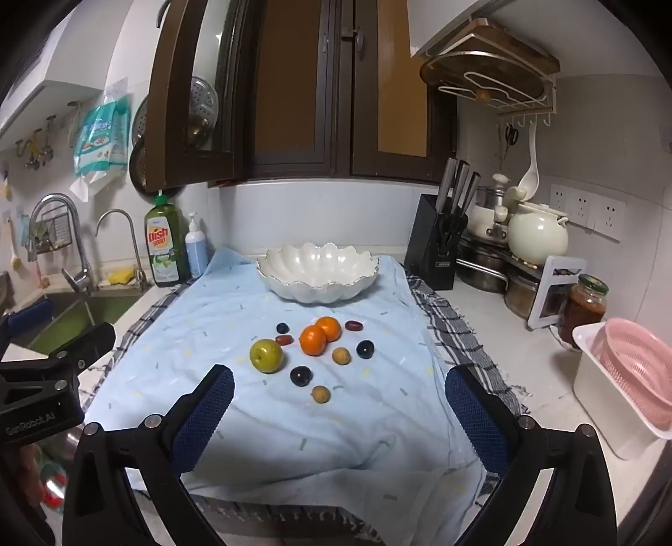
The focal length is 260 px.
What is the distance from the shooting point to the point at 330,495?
187 millimetres

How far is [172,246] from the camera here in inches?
22.48

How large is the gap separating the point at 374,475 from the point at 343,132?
792mm

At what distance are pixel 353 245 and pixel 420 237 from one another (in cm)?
20.7

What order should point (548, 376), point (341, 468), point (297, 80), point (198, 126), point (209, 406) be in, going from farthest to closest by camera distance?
point (297, 80)
point (198, 126)
point (548, 376)
point (341, 468)
point (209, 406)

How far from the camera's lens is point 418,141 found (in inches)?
27.99

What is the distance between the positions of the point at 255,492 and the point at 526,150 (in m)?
0.839

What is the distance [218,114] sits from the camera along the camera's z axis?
20.11 inches

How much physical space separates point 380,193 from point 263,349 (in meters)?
0.548

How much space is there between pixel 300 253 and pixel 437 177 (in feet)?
1.657

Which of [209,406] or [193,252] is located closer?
[209,406]

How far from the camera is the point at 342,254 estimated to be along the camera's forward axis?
696 millimetres

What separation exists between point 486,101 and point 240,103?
0.645 metres

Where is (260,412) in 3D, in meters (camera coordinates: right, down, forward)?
(-0.095, 0.148, 0.277)

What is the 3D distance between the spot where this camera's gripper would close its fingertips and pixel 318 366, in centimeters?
24.8

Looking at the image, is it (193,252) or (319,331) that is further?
(193,252)

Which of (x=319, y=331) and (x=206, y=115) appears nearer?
(x=319, y=331)

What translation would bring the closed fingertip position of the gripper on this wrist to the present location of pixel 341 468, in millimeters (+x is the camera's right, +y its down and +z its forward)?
(0, 145, 88)

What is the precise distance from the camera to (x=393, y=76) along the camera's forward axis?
60.3 cm

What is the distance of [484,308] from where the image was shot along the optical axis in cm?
53.9

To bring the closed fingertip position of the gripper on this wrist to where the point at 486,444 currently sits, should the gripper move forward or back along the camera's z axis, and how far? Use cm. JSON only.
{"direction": "back", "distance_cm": 6.2}

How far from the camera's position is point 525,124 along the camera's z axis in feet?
1.436

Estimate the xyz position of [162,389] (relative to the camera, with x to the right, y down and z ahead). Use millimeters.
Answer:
(-249, 142, 282)

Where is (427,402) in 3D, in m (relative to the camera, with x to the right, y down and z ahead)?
(0.112, 0.145, 0.298)

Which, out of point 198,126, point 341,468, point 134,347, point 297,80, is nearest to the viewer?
point 341,468

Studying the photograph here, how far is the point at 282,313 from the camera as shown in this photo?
0.500 m

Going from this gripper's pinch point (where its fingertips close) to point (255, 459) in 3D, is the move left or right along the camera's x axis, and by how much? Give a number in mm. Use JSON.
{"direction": "left", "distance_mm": 89}
